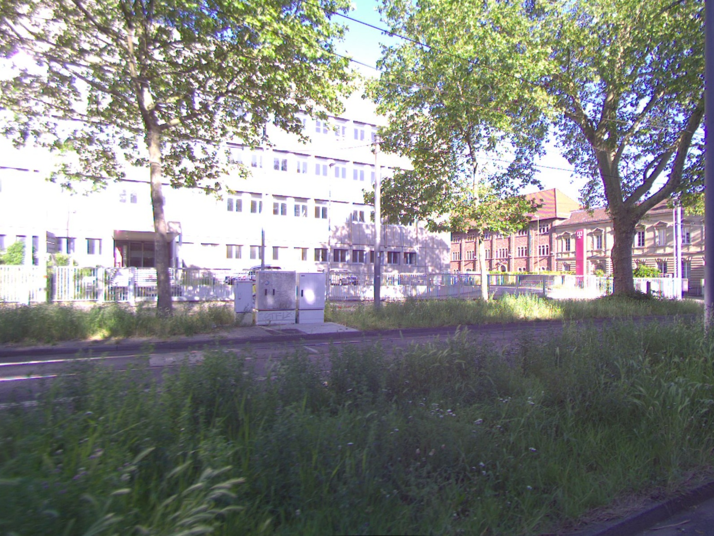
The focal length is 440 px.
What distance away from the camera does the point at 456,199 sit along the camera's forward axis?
1873 cm

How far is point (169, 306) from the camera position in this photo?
12872mm

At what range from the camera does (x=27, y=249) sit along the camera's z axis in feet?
105

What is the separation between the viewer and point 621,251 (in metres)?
21.0

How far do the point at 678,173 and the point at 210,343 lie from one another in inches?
1012

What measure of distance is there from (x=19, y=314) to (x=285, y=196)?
38874 mm

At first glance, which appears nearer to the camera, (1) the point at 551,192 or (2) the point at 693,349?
(2) the point at 693,349

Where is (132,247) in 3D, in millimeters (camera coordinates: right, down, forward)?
(-22608, -2030, 45894)

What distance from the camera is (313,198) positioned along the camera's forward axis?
49438 mm

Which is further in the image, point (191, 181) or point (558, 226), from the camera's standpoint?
point (558, 226)

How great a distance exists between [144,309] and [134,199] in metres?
35.0

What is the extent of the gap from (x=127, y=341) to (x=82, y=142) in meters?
7.40

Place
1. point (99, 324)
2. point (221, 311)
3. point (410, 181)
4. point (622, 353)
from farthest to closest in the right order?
1. point (410, 181)
2. point (221, 311)
3. point (99, 324)
4. point (622, 353)

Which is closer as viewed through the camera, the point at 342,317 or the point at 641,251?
the point at 342,317

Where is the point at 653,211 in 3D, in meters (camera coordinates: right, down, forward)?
(38.67, -7.17, 55.21)

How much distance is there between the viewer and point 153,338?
971cm

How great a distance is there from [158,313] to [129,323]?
32.8 inches

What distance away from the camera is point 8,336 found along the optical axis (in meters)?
9.64

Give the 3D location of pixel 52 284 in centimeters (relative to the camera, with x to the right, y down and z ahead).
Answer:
(-1656, 87, 2499)

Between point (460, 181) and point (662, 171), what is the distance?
12.9 metres

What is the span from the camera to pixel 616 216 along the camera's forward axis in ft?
69.2

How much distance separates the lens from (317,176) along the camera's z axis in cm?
4952

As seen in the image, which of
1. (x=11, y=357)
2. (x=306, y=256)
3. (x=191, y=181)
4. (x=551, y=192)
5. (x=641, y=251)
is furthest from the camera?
(x=551, y=192)
